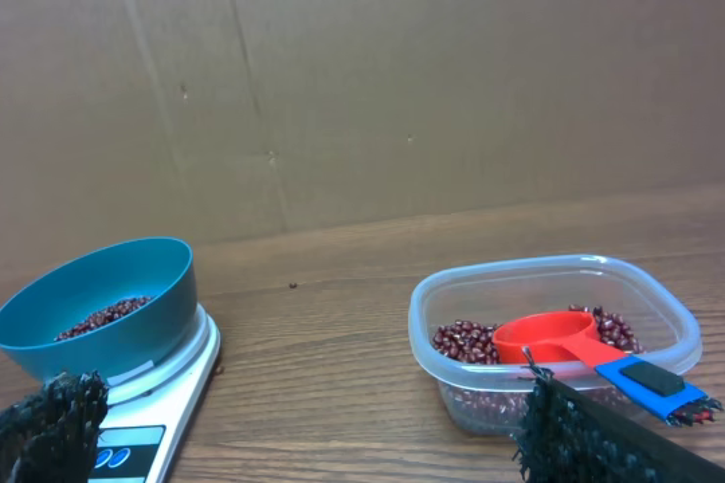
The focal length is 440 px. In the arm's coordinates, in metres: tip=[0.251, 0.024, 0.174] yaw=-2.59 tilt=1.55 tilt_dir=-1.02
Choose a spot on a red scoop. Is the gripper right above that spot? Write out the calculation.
Red scoop: at (526, 330)
Spot straight below the gripper: below the image
Gap right in the image ≈ 0.117 m
Gap up in the image ≈ 0.169 m
Image right, in the arm's axes = (cos(yaw), sin(yaw)) = (cos(-2.59), sin(-2.59)) = (-0.852, -0.524)
Image up, in the arm's axes = (-sin(yaw), cos(yaw)) = (0.524, -0.852)
Move = gap right · image right + gap up · image up = 0.117 · (-0.852, -0.524) + 0.169 · (0.524, -0.852) = (-0.011, -0.205) m
Target = tip + move = (0.251, 0.024) + (-0.011, -0.205) = (0.240, -0.181) m
Length of the move = √((-0.011)² + (-0.205)²) = 0.205 m
Lined up (within 0.02 m)? 0.205 ≥ 0.02, so no
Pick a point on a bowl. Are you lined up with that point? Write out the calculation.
Bowl: at (141, 267)
Spot straight below the gripper: below the image
Gap right in the image ≈ -0.211 m
Gap up in the image ≈ 0.321 m
Image right, in the arm's axes = (cos(yaw), sin(yaw)) = (cos(-2.59), sin(-2.59)) = (-0.852, -0.524)
Image up, in the arm's axes = (-sin(yaw), cos(yaw)) = (0.524, -0.852)
Move = gap right · image right + gap up · image up = -0.211 · (-0.852, -0.524) + 0.321 · (0.524, -0.852) = (0.348, -0.163) m
Target = tip + move = (0.251, 0.024) + (0.348, -0.163) = (0.599, -0.139) m
Length of the move = √(0.348² + (-0.163)²) = 0.384 m
Lined up (within 0.02 m)? 0.384 ≥ 0.02, so no
